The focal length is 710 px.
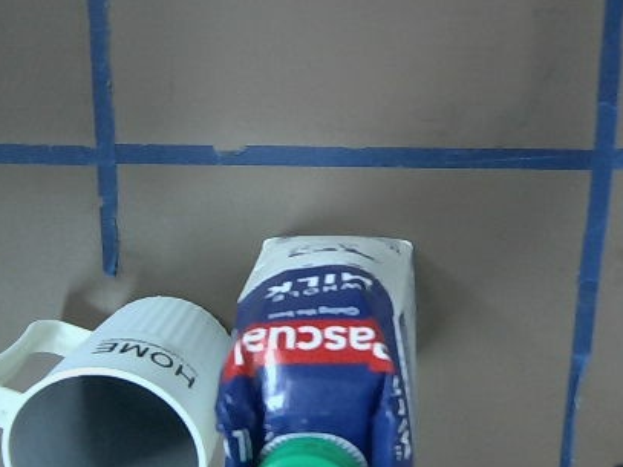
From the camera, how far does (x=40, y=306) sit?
0.381 m

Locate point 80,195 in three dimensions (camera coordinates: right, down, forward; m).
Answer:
(-0.117, -0.019, 0.363)

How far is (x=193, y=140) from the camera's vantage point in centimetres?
35.1

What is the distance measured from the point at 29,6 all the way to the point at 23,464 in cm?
20.9

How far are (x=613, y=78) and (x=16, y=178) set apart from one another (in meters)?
0.297

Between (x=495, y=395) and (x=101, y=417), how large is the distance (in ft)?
0.665

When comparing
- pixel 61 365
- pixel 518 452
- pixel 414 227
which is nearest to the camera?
pixel 61 365

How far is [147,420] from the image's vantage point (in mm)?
378

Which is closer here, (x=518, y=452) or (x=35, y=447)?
(x=35, y=447)

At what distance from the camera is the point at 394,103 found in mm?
338

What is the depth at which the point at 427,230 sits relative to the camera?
352 mm

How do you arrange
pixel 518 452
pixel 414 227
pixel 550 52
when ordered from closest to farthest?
pixel 550 52 → pixel 414 227 → pixel 518 452

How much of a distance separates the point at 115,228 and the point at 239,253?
0.064m

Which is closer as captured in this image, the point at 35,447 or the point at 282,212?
the point at 35,447

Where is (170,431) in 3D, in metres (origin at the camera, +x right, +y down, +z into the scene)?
(-0.072, 0.102, 0.370)

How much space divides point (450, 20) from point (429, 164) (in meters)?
0.068

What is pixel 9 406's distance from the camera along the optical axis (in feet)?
0.981

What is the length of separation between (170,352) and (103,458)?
0.075 m

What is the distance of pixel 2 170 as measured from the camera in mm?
364

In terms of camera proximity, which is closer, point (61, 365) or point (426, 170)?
point (61, 365)

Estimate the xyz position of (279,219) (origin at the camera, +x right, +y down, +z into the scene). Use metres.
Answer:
(-0.016, -0.007, 0.357)

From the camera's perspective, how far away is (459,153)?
341 millimetres

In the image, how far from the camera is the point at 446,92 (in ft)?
1.097
